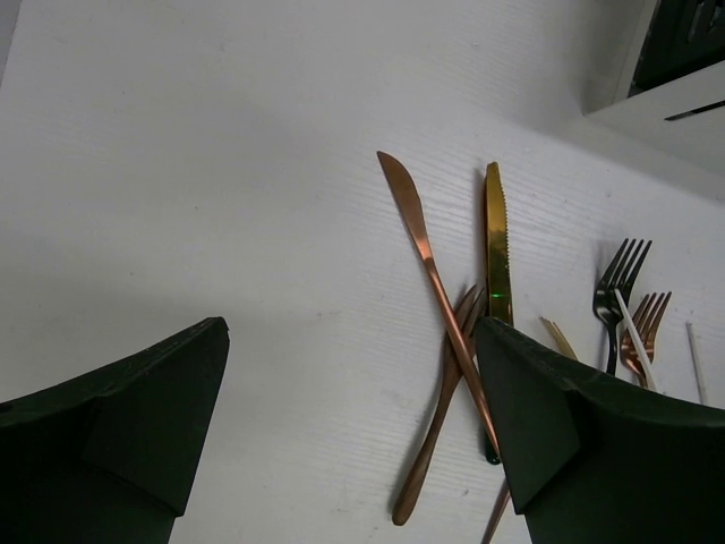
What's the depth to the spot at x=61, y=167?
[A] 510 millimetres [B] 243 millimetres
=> [B]
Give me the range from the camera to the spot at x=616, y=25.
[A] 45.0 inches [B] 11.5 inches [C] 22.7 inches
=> [B]
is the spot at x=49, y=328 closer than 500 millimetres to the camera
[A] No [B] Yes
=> [B]
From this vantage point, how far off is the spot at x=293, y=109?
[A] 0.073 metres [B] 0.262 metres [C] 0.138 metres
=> [B]
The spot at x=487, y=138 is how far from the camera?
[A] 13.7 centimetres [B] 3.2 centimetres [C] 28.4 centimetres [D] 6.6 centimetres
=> [C]
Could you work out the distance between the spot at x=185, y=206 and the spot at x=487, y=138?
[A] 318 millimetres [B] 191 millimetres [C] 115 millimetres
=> [B]
